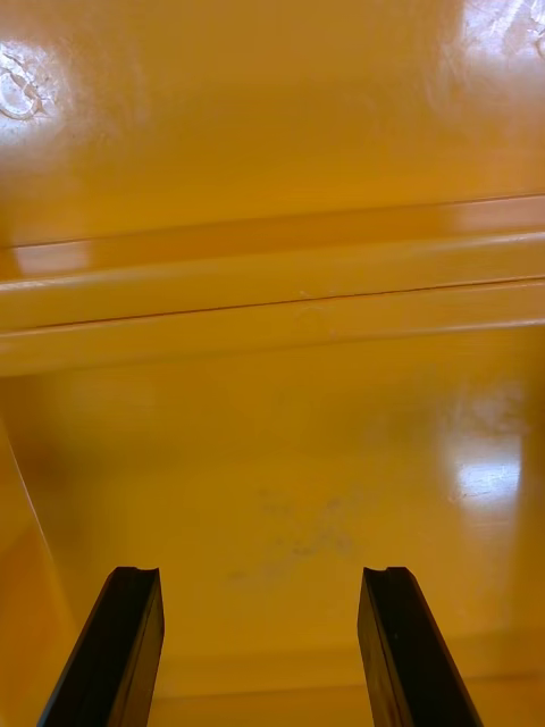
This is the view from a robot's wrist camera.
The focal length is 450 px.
Measured from the camera, point (443, 417) is 225 millimetres away.
Comparing how far point (204, 297) and point (253, 511) are from the camera, the nearer is point (204, 297).
Point (30, 46) is at a depth of 165 millimetres.
Along the optical axis, point (234, 395) is offset behind point (435, 99) by 46 millimetres.
Straight-line distance, point (253, 511) to point (204, 297): 150 millimetres.
Measured from the camera, point (51, 161) is 179 millimetres away.
The vector from point (51, 161) to point (30, 46) has a length of 39 millimetres.
